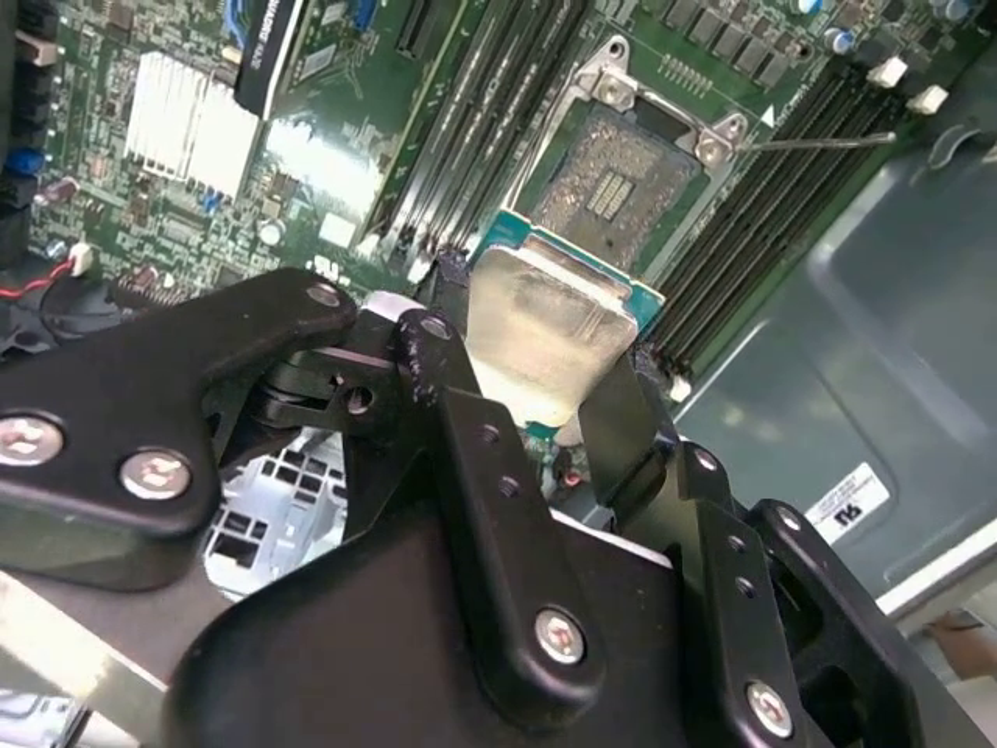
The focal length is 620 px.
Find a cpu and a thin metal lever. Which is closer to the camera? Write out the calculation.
Cpu: pixel (544, 332), depth ≈ 14.7 cm
Thin metal lever: pixel (824, 144), depth ≈ 23.6 cm
Depths: 14.7 < 23.6
Closer: cpu
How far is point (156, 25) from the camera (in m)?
0.222
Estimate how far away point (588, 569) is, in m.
0.082
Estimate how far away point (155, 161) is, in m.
0.243
